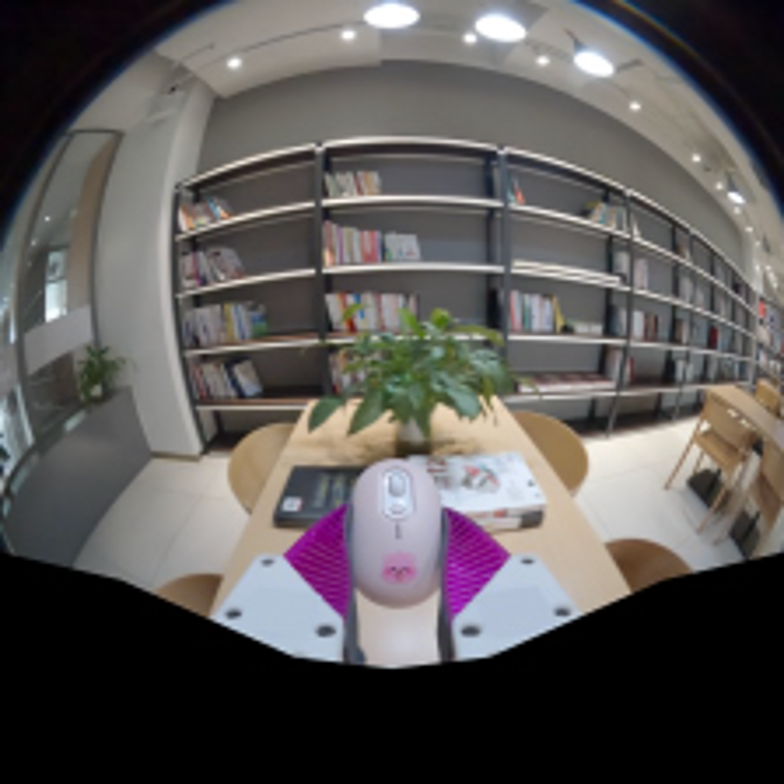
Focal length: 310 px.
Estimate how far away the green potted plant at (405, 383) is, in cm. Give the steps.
Actual size ≈ 22.8 cm
Edge pixels: (374, 334), (430, 423)
Size in the image = sqrt((430 - 374)^2 + (423 - 334)^2) = 105 px
Distance from the camera = focal length * actual size / size in the image = 310 * 22.8 / 105 = 67.3 cm
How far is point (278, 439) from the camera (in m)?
0.997
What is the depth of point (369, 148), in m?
1.495
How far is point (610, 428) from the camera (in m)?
2.069
